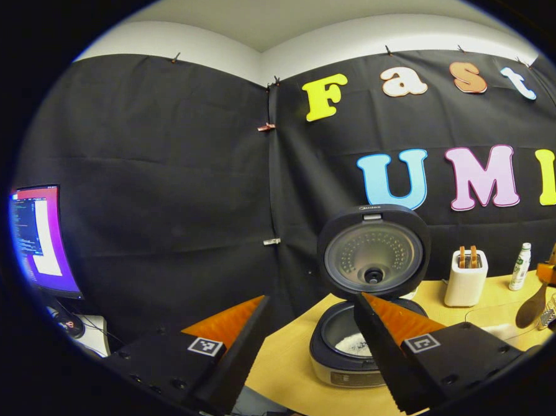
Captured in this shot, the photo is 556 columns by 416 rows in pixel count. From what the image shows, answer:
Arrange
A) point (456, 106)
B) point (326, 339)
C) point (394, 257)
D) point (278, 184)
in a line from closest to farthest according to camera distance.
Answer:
point (326, 339)
point (394, 257)
point (456, 106)
point (278, 184)

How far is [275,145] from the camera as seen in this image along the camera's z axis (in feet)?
3.757

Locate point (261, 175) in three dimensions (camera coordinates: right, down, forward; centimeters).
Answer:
(-9.8, -21.0, 111.1)

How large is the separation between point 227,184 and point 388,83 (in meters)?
1.016

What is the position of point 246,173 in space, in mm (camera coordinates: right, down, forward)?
(-169, -205, 1040)

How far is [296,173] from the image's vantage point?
3.533ft

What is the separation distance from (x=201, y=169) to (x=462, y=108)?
127.2cm

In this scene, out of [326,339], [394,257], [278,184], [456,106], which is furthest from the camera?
[278,184]

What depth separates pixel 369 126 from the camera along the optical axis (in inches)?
31.67

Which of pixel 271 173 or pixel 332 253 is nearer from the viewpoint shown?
pixel 332 253

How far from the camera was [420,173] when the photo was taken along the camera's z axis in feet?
2.247

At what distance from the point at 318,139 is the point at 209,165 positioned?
1.886ft

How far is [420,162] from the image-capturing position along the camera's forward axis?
679 mm

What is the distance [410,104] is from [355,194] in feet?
1.948

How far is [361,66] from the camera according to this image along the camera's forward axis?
2.509ft

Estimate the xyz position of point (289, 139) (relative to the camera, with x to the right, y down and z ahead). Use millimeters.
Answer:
(55, -446, 1081)

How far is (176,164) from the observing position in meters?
0.755

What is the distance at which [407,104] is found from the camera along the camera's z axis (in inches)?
26.33

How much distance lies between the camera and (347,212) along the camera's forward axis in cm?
35.7

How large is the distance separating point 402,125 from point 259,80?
1.308 m

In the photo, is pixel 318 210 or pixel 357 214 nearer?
pixel 357 214

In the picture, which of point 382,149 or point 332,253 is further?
point 382,149

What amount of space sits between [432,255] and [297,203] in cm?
76.0
